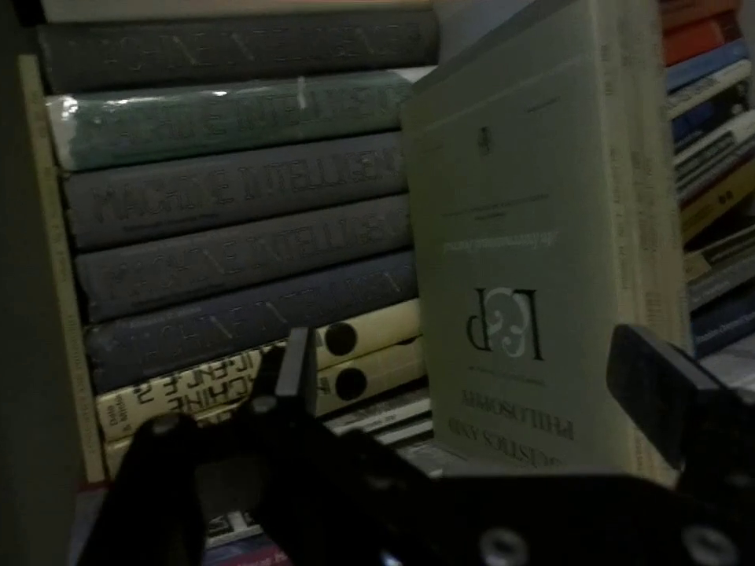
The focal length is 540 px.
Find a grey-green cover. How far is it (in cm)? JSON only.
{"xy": [158, 124], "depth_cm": 31.1}
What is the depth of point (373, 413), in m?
0.367
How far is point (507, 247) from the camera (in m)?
0.279
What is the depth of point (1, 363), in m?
0.420
